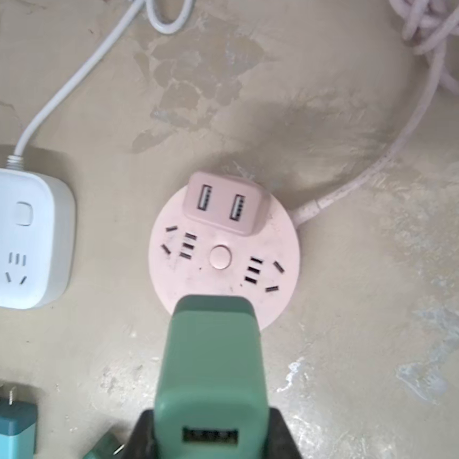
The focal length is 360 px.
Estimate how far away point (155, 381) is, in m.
0.276
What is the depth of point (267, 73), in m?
0.251
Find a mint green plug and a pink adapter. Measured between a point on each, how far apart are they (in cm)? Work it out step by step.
Mint green plug: at (211, 411), depth ≈ 7.8 cm
Pink adapter: at (215, 252), depth ≈ 23.2 cm
Gap across the image ≈ 2.4 cm
Depth gap = 23.2 - 7.8 = 15.4 cm
Distance = √(gap across the image² + depth gap²) = √(2.4² + 15.4²) = 15.6 cm
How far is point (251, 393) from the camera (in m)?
0.078
